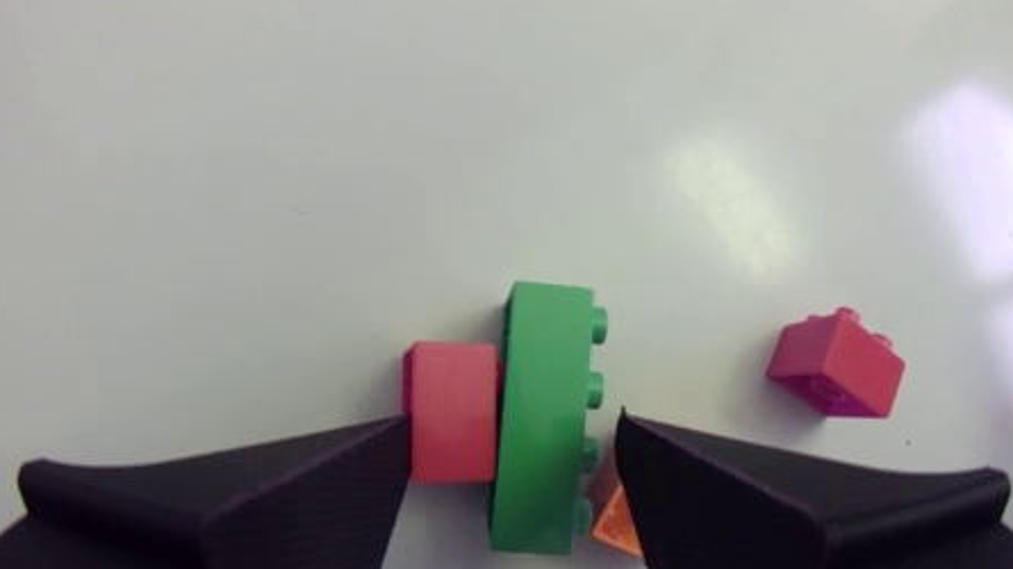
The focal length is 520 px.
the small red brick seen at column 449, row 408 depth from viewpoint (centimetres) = 12.2
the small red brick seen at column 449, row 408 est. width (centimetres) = 2.2
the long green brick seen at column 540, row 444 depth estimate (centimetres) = 12.5
